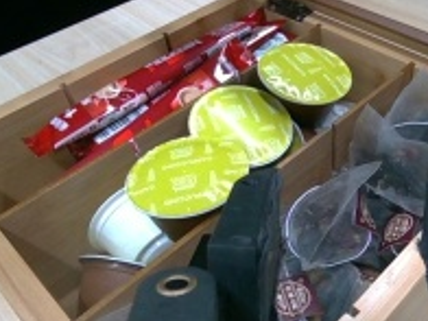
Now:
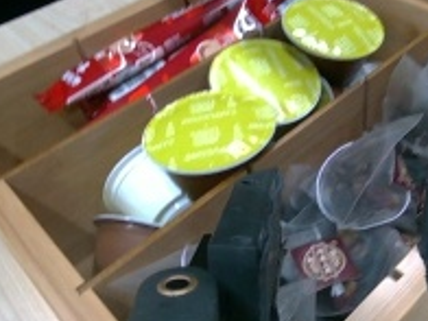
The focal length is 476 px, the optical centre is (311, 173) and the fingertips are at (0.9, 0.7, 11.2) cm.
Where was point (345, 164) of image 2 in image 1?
[313, 206]
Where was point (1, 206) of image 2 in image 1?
out of view
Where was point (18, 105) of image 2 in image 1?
[8, 147]
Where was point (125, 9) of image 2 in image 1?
[110, 54]
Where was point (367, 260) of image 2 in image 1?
[331, 296]
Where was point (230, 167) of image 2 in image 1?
[206, 211]
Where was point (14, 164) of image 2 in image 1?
[4, 207]
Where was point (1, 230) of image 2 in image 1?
out of view
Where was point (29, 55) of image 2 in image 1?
[18, 100]
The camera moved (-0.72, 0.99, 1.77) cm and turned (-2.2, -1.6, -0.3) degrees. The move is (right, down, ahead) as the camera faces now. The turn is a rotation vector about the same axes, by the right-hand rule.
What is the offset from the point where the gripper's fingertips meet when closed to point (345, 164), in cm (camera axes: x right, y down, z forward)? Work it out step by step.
Same point in image 1: (313, 206)
Lens distortion: small
With the camera's turn undone = (313, 206) rotated by (2.2, 1.6, 0.3) degrees = (326, 188)
Disparity in y = 188 - 164 = 24 px
Pixels from centre = 188 - 173 = 15 px
Depth = (focal length · move down - pixels from centre · move ahead) / disparity = (476 · 0.99 - 15 · 1.77) / 24 = (471.24 - 26.55) / 24 = 444.69 / 24 = 18.5 cm
Right of the camera = (x - centre x) · depth / focal length = (345 - 311) · 18.5 / 476 = 1.3 cm
Down from the camera = (y - centre y) · depth / focal length = (164 - 173) · 18.5 / 476 = -0.3 cm
Offset = (right, down, depth) - fingertips = (1.3, -0.3, 18.5) - (0.9, 0.7, 11.2) = (0.4, -1.0, 7.3) cm
Between the fingers? no
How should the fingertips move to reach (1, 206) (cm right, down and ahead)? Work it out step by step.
Same point in image 1: out of view, so can't triangulate
Depth ≈ 17.4 cm
Right of the camera ≈ -11.5 cm
Down from the camera ≈ 1.2 cm
Offset = (right, down, depth) - fingertips = (-11.5, 1.2, 17.4) - (0.9, 0.7, 11.2) = (-12.4, 0.5, 6.2) cm
Between the fingers? no
